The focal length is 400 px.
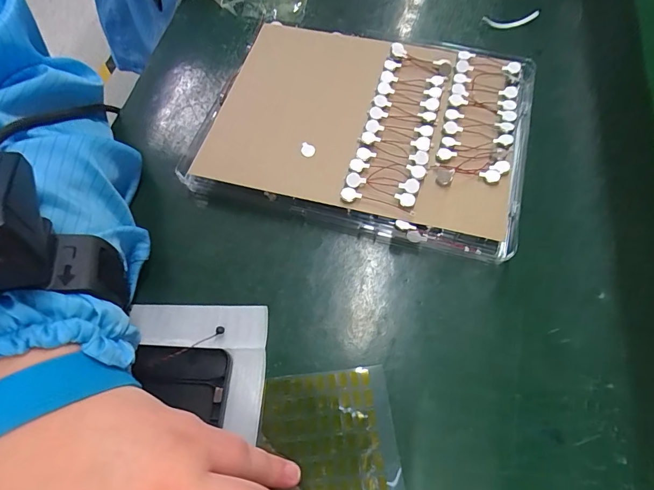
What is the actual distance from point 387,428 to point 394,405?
12 mm

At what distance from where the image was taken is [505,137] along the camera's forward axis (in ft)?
0.839

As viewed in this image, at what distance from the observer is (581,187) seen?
10.25 inches

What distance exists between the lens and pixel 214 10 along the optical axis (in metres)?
0.368

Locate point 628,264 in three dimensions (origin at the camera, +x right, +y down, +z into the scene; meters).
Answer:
(0.176, 0.011, 0.233)

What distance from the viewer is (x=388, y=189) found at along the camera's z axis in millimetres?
248

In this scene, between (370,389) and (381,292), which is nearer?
(370,389)

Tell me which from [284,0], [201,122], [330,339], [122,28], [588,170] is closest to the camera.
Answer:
[330,339]

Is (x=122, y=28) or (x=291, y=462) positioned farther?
(x=122, y=28)

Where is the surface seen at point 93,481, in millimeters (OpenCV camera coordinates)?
(-79, 80, 136)

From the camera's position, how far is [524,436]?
7.88 inches

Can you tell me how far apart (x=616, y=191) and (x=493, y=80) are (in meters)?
0.109

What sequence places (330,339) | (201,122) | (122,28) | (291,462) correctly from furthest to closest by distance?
(122,28) > (201,122) > (330,339) > (291,462)

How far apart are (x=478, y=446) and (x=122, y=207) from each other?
9.14 inches

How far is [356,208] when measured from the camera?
247 mm

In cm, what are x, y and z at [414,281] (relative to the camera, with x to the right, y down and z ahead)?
(5.2, 2.2, 24.0)

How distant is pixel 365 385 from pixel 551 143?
208 mm

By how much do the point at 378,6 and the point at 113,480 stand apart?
376 mm

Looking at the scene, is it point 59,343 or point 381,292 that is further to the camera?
point 381,292

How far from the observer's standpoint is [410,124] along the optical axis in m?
0.270

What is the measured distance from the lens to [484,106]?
0.899 ft

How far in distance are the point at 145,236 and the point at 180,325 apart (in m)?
0.058

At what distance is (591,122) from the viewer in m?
0.280
